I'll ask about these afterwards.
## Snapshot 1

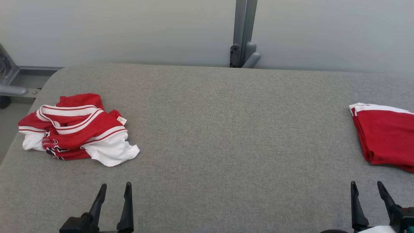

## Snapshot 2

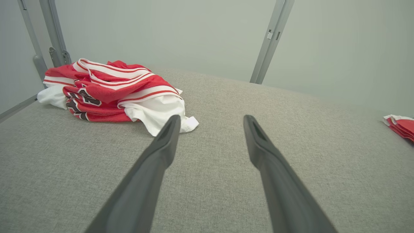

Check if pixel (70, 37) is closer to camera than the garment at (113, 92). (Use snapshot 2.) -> no
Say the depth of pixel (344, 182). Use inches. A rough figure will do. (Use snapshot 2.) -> Estimated at 9 inches.
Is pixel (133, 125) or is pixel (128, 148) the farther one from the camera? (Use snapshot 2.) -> Pixel (133, 125) lies farther out.
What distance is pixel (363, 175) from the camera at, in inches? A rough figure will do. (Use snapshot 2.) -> Roughly 9 inches from the viewpoint.
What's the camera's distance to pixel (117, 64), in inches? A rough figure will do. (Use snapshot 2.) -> Roughly 12 inches from the viewpoint.
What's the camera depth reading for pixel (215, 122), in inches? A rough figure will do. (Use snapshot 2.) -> It's about 11 inches away.
